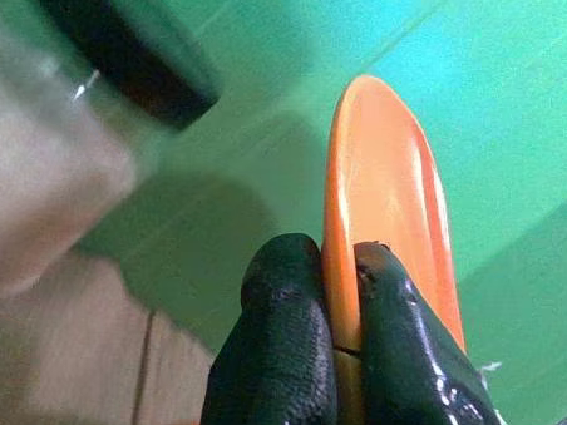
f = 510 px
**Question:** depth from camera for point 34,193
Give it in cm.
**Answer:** 21

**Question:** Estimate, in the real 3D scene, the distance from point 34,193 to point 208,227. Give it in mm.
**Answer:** 147

